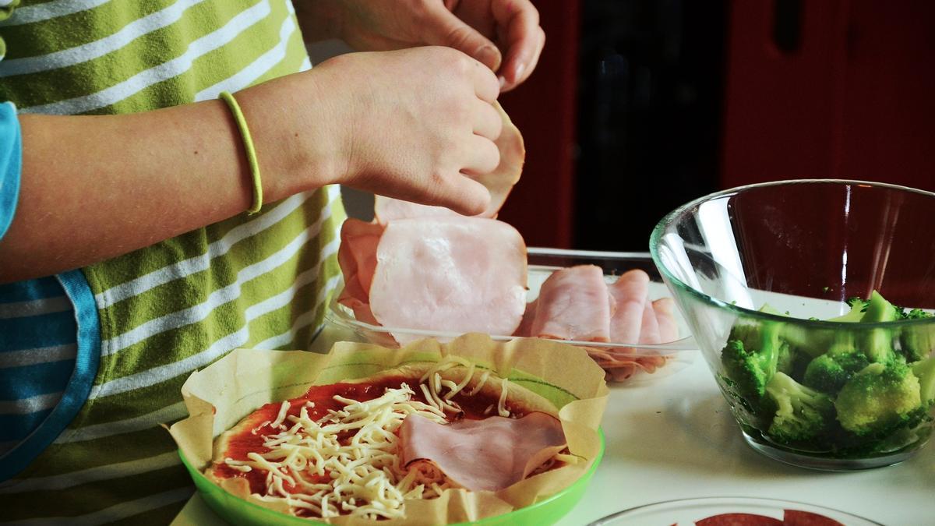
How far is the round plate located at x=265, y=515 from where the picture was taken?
76.0 cm
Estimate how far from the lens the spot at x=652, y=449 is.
86.9 cm
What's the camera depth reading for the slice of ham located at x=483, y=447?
81.5 cm
